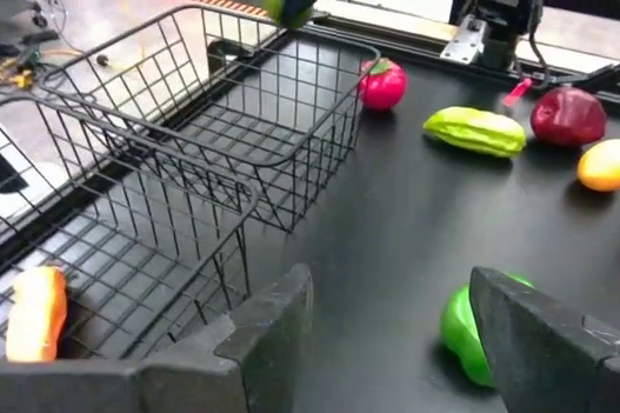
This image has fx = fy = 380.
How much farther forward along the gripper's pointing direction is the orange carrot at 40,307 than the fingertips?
approximately 0.16 metres

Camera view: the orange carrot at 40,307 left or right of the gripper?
left

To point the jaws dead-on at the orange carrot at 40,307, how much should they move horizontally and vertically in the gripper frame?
left by 0.27 metres / down by 0.12 metres

